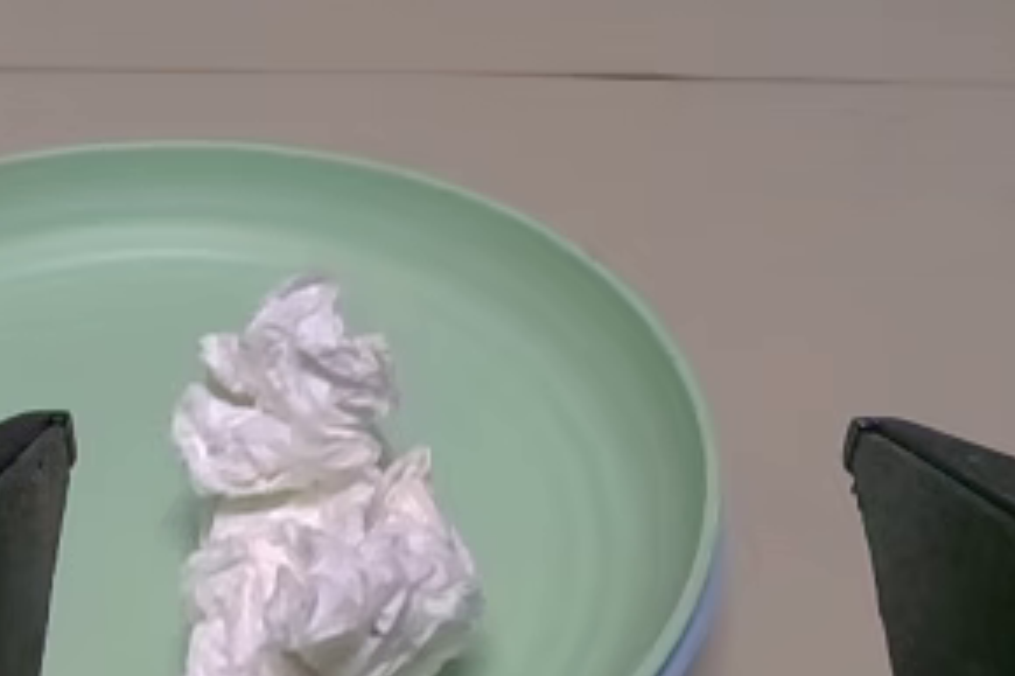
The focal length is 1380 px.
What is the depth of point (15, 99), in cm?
43.6
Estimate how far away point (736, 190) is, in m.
0.362
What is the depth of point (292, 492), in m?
0.193
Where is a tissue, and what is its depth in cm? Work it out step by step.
Location: (334, 597)
Edges: (186, 564), (474, 624)
Size in the image = sqrt((474 - 186)^2 + (624 - 564)^2) = 294 px
True size ≈ 4.0 cm
Depth = focal length * true size / size in the image = 1380 * 4.0 / 294 = 18.8 cm
